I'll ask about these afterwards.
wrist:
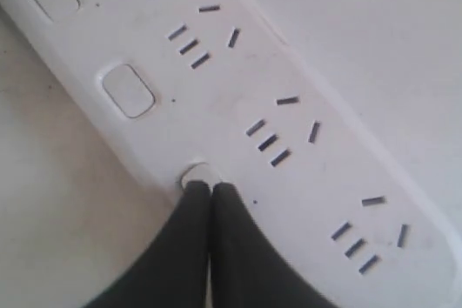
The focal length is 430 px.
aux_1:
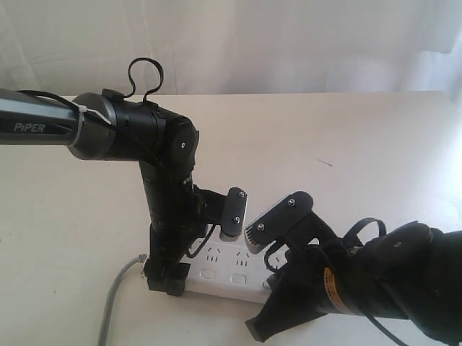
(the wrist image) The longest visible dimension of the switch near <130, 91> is 1.8 cm.
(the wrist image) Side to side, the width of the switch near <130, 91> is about 1.2 cm.
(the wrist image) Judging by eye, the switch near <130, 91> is 14.1 cm from the camera.
